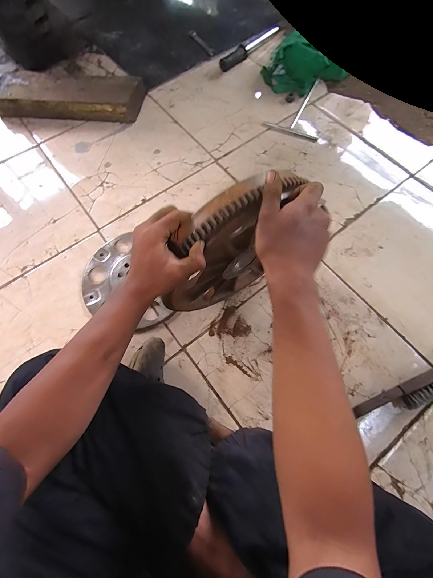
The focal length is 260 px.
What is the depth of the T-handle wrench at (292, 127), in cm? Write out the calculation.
Opposite edges: (315, 80), (315, 142)
True span across the line of sight ≈ 20.7 cm
Span in pixels = 142 - 80 = 62 px
Depth = focal length * true span / span in pixels = 260 * 20.7 / 62 = 86.8 cm
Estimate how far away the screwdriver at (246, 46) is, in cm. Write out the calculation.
Opposite edges: (220, 68), (278, 25)
True span across the line of sight ≈ 26.7 cm
Span in pixels = sqrt((278 - 220)^2 + (68 - 25)^2) = 72 px
Depth = focal length * true span / span in pixels = 260 * 26.7 / 72 = 96.4 cm
